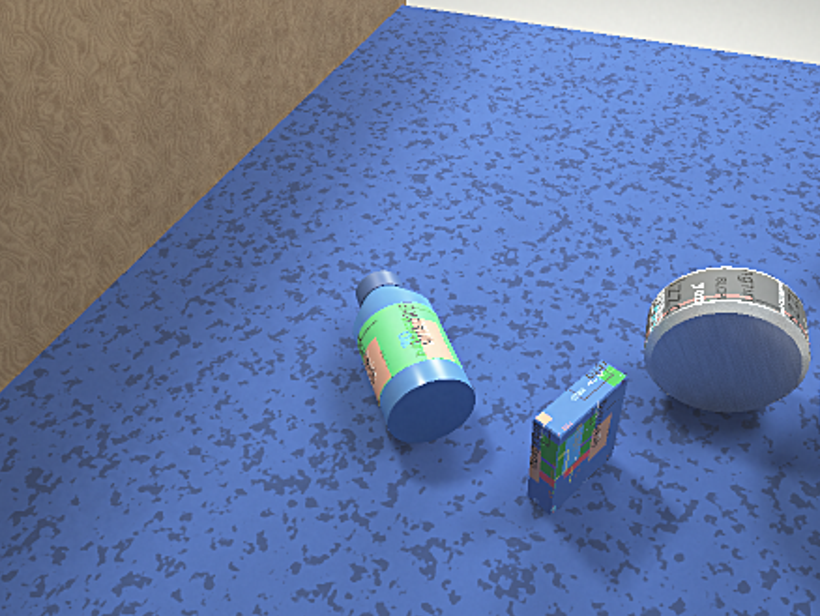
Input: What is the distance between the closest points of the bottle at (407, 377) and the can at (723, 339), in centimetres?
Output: 9.6
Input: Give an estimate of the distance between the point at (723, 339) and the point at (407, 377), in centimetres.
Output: 16.5
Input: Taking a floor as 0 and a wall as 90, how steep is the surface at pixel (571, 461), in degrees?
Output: 90
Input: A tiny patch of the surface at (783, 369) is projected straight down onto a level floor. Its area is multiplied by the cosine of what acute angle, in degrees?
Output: 90
